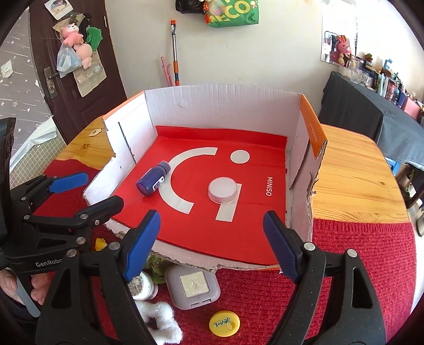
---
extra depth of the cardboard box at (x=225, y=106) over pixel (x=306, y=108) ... 0.09 m
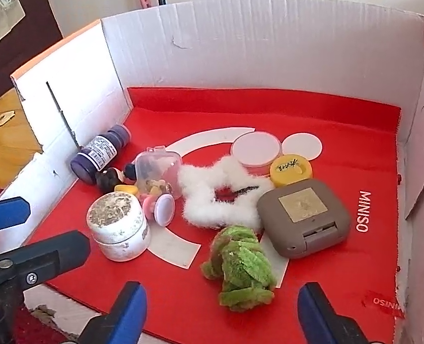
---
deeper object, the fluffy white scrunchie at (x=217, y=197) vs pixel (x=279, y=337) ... the fluffy white scrunchie at (x=217, y=197)
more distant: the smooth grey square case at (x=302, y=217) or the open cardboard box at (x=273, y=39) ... the open cardboard box
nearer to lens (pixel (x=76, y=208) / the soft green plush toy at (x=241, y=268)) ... the soft green plush toy at (x=241, y=268)
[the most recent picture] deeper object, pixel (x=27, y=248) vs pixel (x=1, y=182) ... pixel (x=1, y=182)
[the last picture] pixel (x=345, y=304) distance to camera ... 0.14 m
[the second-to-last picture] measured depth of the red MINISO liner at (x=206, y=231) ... 0.18 m
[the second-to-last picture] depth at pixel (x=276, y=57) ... 0.86 m
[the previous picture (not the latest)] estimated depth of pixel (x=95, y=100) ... 1.09 m
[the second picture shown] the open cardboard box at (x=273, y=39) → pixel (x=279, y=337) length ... 0.20 m
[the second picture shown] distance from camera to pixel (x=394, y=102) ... 0.21 m
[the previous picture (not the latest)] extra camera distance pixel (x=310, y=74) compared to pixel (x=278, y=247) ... 0.77 m
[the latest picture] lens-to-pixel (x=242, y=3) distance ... 0.21 m
